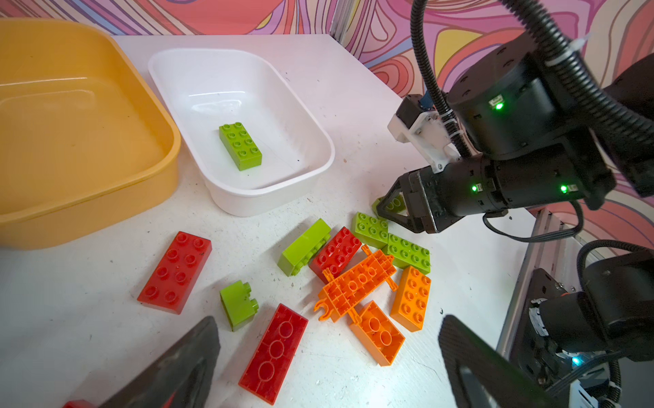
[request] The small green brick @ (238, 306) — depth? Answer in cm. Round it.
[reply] About 20 cm from the camera.
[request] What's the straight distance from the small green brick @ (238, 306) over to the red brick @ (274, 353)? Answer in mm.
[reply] It's about 49 mm.
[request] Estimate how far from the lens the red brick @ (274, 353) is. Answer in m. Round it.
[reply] I'd estimate 0.20 m.
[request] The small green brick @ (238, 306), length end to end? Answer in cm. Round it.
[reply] around 3 cm
